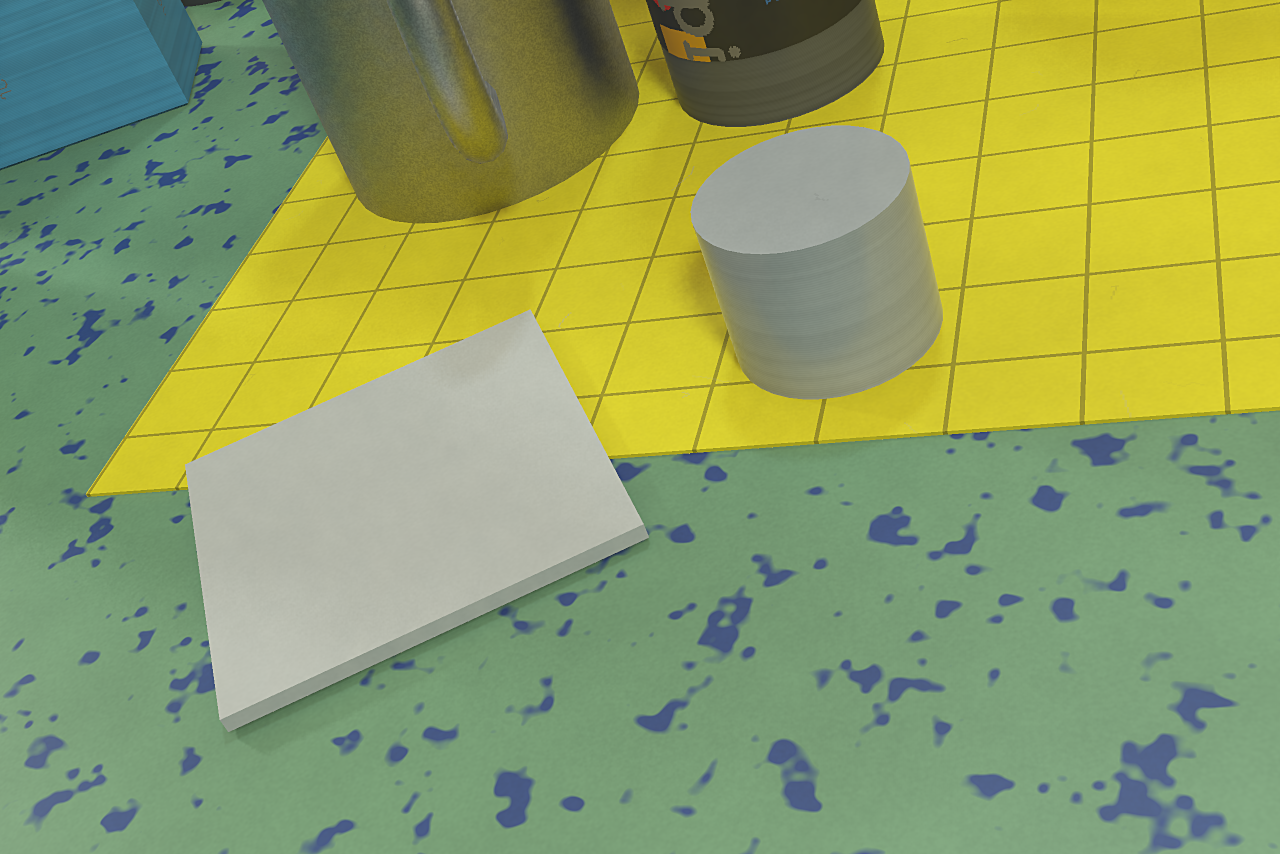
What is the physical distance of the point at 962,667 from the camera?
0.199m

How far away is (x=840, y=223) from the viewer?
23.0cm

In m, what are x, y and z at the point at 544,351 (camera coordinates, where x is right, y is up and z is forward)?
(-0.016, 0.013, 0.273)

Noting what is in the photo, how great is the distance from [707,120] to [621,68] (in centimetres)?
2.3

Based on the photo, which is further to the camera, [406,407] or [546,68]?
[546,68]

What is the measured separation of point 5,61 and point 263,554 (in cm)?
21.3

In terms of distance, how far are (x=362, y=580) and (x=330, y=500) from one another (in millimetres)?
23

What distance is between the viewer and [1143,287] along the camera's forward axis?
0.243 metres

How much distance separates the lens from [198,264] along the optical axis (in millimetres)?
345

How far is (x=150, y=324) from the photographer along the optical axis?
0.331m

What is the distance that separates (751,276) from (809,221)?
0.46 inches

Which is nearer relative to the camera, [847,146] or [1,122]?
[847,146]

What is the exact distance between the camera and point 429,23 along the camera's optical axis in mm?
259

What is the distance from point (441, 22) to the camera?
0.260 m

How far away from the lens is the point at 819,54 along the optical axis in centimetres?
30.8

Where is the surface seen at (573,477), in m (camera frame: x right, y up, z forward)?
(-0.010, -0.008, 0.245)

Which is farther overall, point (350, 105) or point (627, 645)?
point (350, 105)
